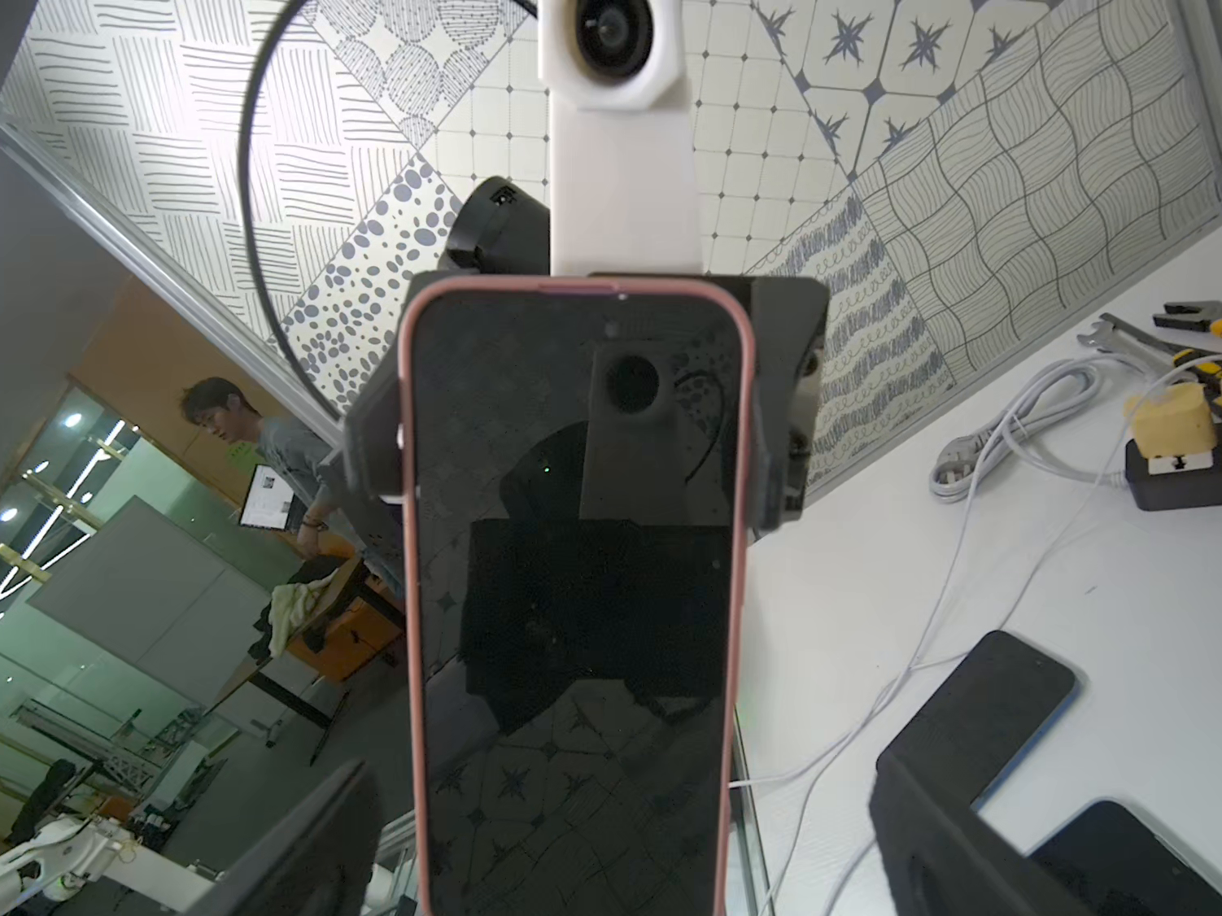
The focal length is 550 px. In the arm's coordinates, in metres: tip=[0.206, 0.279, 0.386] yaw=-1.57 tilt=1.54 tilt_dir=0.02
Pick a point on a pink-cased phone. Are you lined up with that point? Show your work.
Pink-cased phone: pixel (485, 282)
Going straight down, the gripper lands: below the picture
Error right in the picture ~ 0.021 m
Error up in the picture ~ 0.053 m
Picture right, in the arm's axes = (cos(yaw), sin(yaw)) = (cos(-1.57), sin(-1.57)) = (0.001, -1.000)
Picture up, in the arm's axes = (-sin(yaw), cos(yaw)) = (1.000, 0.001)
Move = error right * picture right + error up * picture up = 0.021 * (0.001, -1.000) + 0.053 * (1.000, 0.001) = (0.053, -0.021) m
New position = tip + move = (0.206, 0.279) + (0.053, -0.021) = (0.259, 0.258) m
Length of the move = sqrt(0.053**2 + (-0.021)**2) = 0.057 m
Lined up (within 0.02 m)? 0.057 >= 0.02, so no
